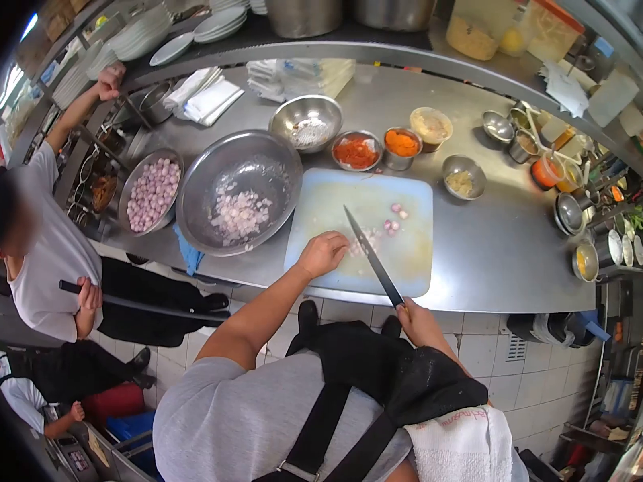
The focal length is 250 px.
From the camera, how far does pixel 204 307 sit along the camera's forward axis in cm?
147.3

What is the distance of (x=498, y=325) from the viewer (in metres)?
1.306

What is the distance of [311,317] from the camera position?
1.383 meters

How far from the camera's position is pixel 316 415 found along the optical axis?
181 millimetres

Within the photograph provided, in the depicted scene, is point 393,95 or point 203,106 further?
point 393,95

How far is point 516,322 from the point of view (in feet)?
4.261

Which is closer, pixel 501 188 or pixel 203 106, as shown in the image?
pixel 501 188

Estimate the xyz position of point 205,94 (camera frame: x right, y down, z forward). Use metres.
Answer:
(-0.524, -0.625, 0.855)

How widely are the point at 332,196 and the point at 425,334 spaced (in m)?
0.434

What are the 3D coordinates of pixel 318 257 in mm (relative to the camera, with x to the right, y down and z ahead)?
(-7, 36, 551)

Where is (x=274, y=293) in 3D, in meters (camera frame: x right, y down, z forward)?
(-0.097, 0.108, 0.496)

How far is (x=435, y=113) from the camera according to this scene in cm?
69.0

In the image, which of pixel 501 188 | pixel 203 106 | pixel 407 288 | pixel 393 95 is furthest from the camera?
pixel 393 95

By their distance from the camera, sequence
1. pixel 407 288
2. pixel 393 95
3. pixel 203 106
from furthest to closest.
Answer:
pixel 393 95 → pixel 203 106 → pixel 407 288

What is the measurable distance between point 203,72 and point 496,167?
1323mm

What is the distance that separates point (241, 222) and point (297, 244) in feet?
0.626

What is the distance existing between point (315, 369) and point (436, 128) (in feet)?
2.502

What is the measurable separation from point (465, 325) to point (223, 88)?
187.9cm

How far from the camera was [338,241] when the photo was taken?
1.902 feet

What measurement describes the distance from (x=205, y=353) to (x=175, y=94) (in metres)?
1.083

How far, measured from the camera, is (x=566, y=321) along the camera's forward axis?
0.743 m

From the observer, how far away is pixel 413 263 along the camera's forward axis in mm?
609
